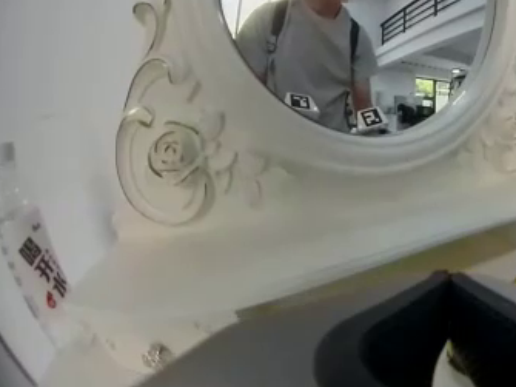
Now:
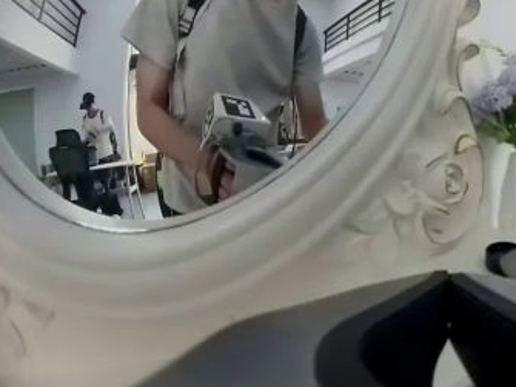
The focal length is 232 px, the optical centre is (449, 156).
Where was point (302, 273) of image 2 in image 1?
[443, 166]
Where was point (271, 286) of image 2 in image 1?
[430, 168]
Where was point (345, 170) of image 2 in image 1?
[468, 117]
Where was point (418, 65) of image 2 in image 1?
[500, 69]
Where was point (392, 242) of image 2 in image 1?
[482, 162]
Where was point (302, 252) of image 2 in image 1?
[447, 152]
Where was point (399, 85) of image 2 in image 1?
[492, 79]
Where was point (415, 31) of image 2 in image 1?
[498, 50]
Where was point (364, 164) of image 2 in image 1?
[476, 115]
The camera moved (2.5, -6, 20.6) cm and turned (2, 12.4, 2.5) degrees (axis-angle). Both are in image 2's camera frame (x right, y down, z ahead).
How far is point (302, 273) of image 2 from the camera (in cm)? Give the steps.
Same point in image 1: (443, 166)
Lens distortion: too large to triangulate
Depth ≈ 15.1 cm
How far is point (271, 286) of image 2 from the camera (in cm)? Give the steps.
Same point in image 1: (430, 168)
Lens distortion: too large to triangulate
Depth ≈ 13.1 cm
